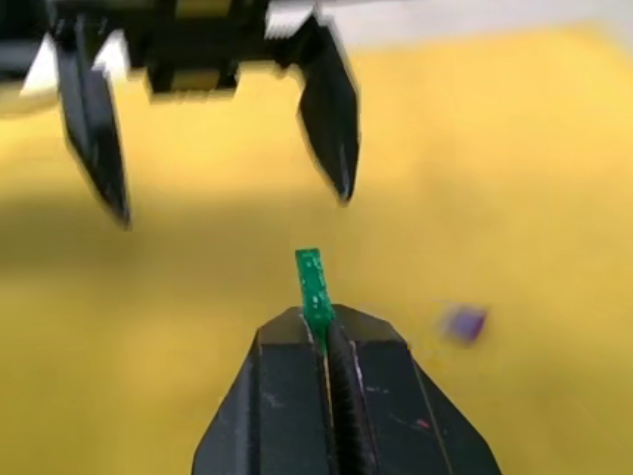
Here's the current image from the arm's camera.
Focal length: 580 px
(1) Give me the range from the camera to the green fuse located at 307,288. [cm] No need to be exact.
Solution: 10 cm
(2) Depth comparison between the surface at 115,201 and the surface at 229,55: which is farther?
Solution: the surface at 229,55
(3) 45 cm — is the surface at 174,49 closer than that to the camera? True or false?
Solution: true
